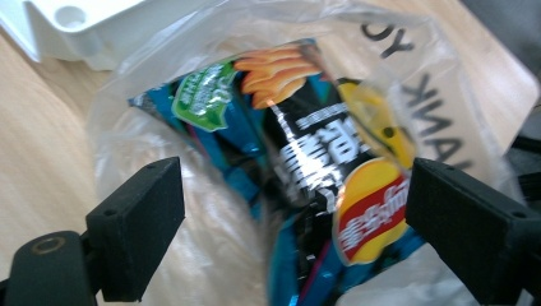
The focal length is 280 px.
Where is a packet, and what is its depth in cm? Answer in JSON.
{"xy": [295, 128], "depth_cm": 14.6}
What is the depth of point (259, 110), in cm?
15.4
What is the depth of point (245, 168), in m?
0.202
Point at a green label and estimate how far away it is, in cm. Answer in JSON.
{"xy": [203, 97], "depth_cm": 17.7}
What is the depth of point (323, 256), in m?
0.138
